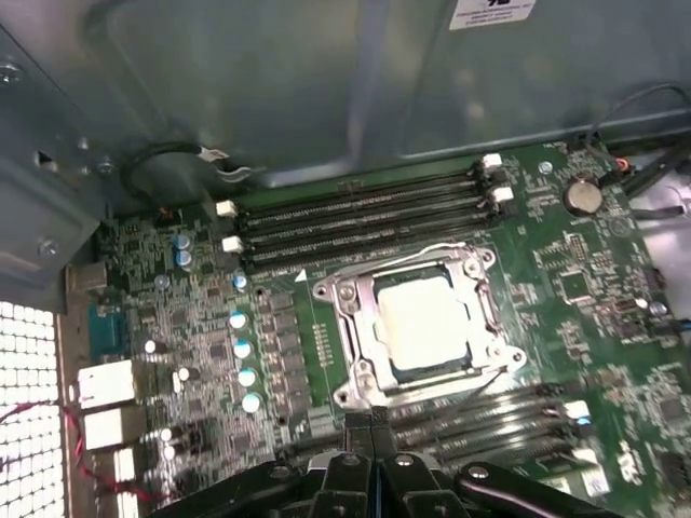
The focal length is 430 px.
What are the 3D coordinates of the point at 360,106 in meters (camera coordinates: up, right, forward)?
(0.070, 0.007, 0.190)

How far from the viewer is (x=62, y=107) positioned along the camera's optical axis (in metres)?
0.15

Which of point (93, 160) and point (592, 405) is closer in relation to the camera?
point (93, 160)

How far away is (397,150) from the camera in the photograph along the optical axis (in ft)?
0.78

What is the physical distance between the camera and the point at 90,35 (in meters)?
0.13

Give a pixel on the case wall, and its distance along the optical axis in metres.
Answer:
[324, 76], 0.167 metres

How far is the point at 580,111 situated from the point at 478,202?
75 mm

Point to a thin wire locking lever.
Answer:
[495,378]

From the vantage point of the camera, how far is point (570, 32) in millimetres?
171

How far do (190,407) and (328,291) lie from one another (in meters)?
0.09

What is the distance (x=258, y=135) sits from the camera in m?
0.20

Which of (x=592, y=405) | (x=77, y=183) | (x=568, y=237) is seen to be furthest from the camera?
(x=568, y=237)

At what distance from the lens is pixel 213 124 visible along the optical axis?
0.18 m

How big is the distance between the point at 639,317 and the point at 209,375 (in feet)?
0.76

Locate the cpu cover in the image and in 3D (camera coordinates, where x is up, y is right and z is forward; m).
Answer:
(355, 292), at (-0.015, 0.007, 0.224)

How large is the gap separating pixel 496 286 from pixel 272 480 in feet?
0.57

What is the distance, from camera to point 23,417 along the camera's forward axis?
0.502ft

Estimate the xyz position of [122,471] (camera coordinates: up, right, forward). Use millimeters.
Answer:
(-93, -98, 189)

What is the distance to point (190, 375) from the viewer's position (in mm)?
206

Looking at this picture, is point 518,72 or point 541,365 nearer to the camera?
point 518,72
